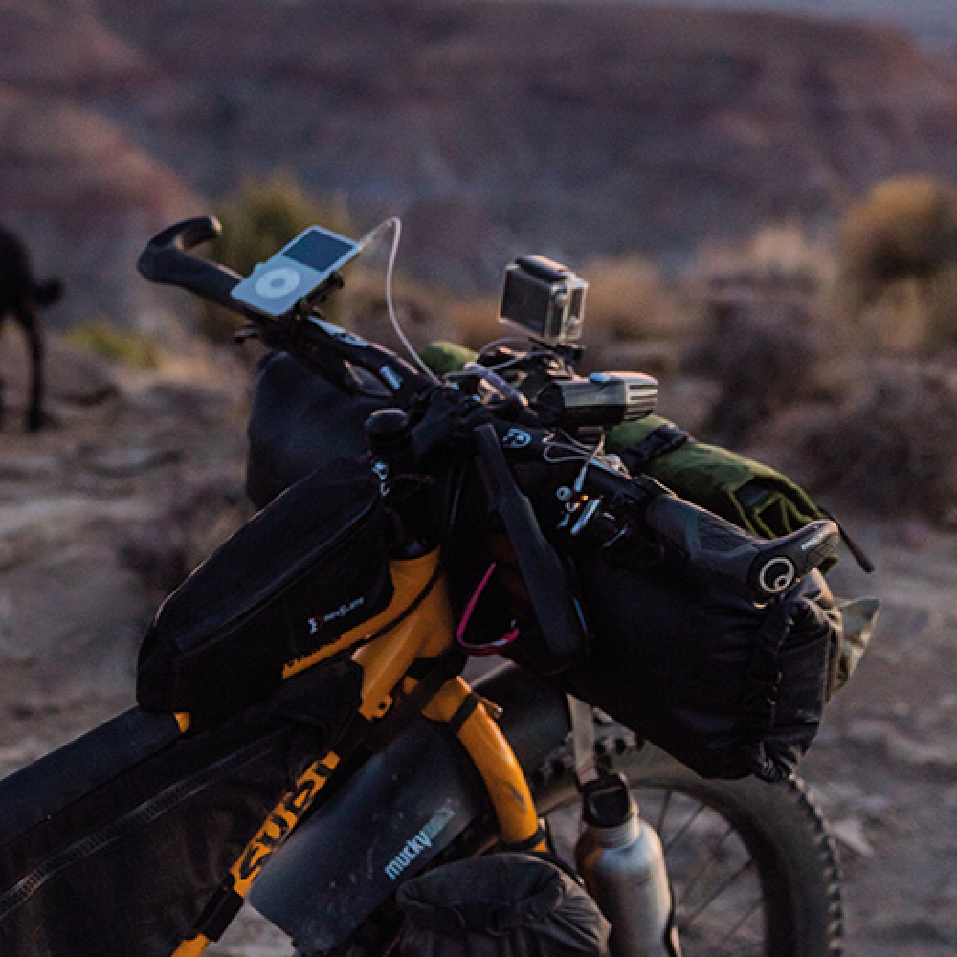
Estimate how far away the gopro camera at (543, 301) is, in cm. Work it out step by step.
Edge pixels: (543, 256), (543, 343)
Actual size: about 12.3 cm
Size in the image = 343 - 256 = 87 px
Focal length: about 1280 px
Depth = focal length * actual size / size in the image = 1280 * 12.3 / 87 = 181.0 cm
